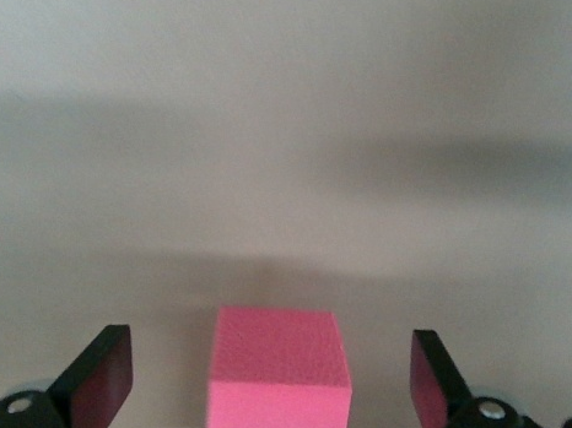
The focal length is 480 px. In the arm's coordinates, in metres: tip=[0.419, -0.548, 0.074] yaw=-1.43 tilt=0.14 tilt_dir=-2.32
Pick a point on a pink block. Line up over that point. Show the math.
Pink block: pixel (276, 388)
Going straight down, the gripper lands at: (267, 263)
Gap right in the image ≈ 0.001 m
Gap up in the image ≈ -0.018 m
Image right, in the arm's axes = (cos(yaw), sin(yaw)) = (cos(-1.43), sin(-1.43)) = (0.140, -0.990)
Image up, in the arm's axes = (-sin(yaw), cos(yaw)) = (0.990, 0.140)
Move = gap right × image right + gap up × image up = 0.001 × (0.140, -0.990) + (-0.018) × (0.990, 0.140) = (-0.018, -0.004) m
New position = tip + move = (0.419, -0.548) + (-0.018, -0.004) = (0.401, -0.552) m
Length of the move = √((-0.018)² + (-0.004)²) = 0.018 m
Lined up to begin with (within 0.02 m)? 0.018 < 0.02, so yes
